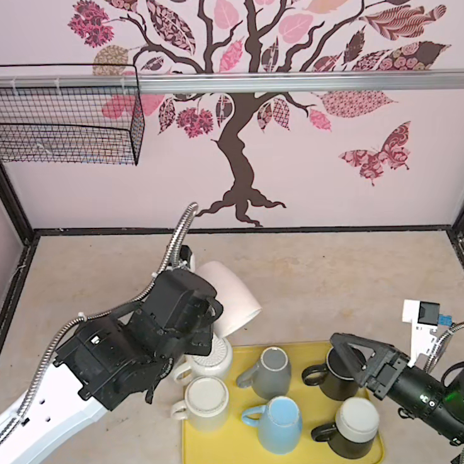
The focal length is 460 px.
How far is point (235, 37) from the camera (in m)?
0.900
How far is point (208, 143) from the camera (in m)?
1.090
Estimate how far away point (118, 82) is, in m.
0.931
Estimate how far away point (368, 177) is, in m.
1.180
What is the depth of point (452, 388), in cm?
54.3
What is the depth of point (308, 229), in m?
1.238
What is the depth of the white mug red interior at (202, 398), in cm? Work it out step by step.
Endpoints: (175, 402), (230, 395)
Actual size: about 10.3 cm
Size in pixels = sqrt((230 - 175)^2 + (402 - 395)^2) = 55 px
Depth = focal length * actual size / size in pixels = 460 * 10.3 / 55 = 86.1 cm
